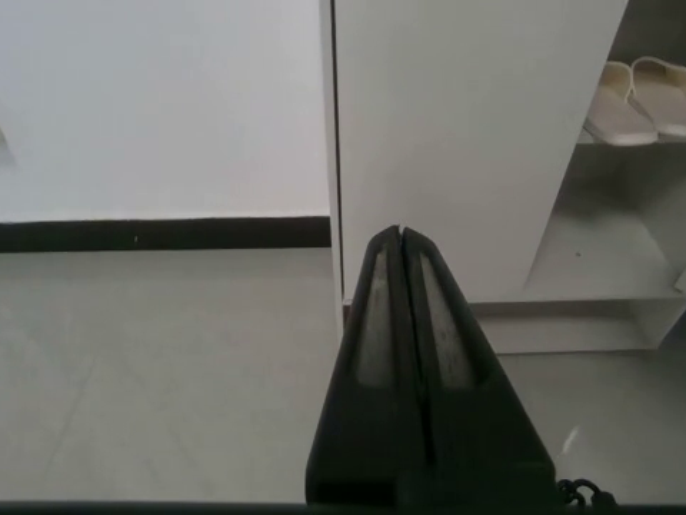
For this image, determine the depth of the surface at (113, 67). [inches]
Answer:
approximately 28.6 inches
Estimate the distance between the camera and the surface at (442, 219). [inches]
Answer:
approximately 21.8 inches
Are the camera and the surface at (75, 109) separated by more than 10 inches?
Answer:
yep
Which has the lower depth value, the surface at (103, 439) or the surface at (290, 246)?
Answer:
the surface at (103, 439)
